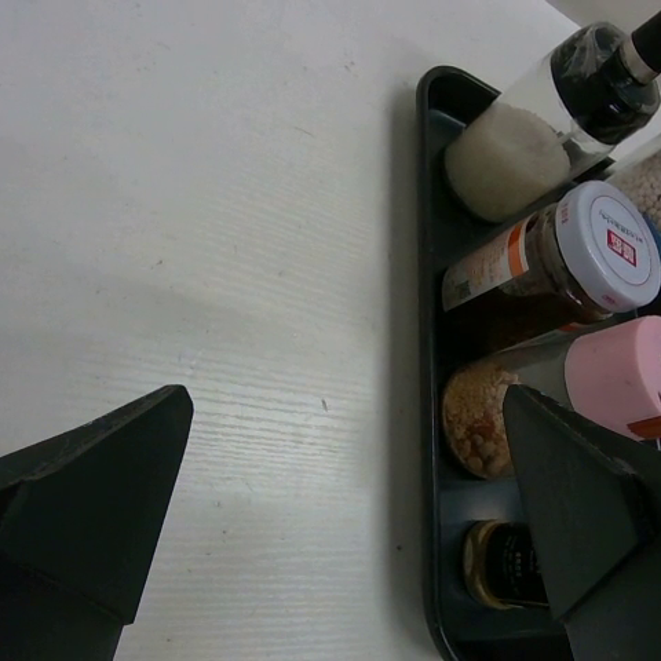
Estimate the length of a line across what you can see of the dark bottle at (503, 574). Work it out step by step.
Actual size ≈ 3.7 cm
Endpoints: (499, 523), (506, 609)
Apparent size = √((506 − 499)² + (609 − 523)²) = 86 px
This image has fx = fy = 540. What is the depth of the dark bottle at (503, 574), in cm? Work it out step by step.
Distance = focal length × actual size / apparent size = 540 × 3.7 / 86 = 23.2 cm
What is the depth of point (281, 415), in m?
0.231
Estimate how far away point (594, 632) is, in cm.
9.2
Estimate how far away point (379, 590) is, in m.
0.231
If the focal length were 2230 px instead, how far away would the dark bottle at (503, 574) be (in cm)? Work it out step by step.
Distance = focal length × actual size / apparent size = 2230 × 3.7 / 86 = 95.9 cm
